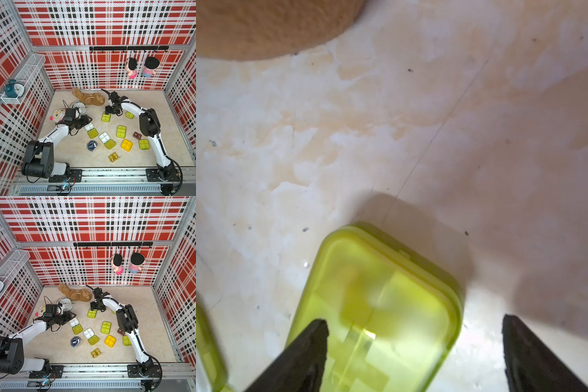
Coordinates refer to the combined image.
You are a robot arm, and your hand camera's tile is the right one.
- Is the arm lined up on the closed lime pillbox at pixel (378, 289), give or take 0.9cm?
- No
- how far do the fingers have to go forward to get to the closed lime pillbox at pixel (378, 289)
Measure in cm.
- 0.9cm
